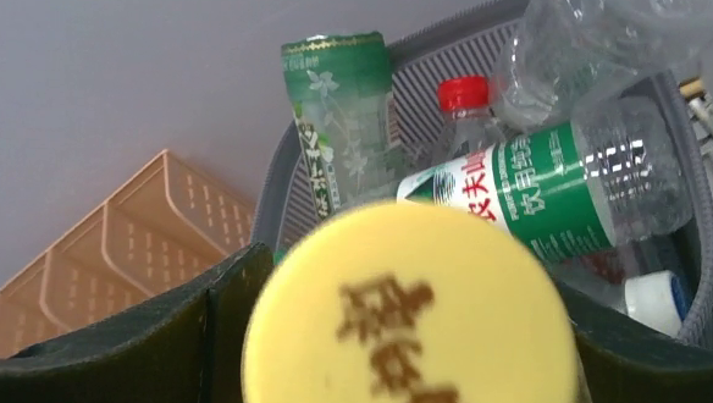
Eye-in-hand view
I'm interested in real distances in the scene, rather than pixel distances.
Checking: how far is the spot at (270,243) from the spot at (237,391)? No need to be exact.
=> Around 226 millimetres, point to point.
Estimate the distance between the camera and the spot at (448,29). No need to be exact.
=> It's roughly 326 millimetres from the lens.
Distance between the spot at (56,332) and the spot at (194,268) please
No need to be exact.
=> Roughly 159 millimetres in a straight line.
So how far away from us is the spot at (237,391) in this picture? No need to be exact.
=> 120 millimetres, roughly.
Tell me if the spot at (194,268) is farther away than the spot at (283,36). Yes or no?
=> Yes
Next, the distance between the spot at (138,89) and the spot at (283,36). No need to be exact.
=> I get 142 millimetres.
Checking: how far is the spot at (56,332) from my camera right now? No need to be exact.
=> Looks like 594 millimetres.
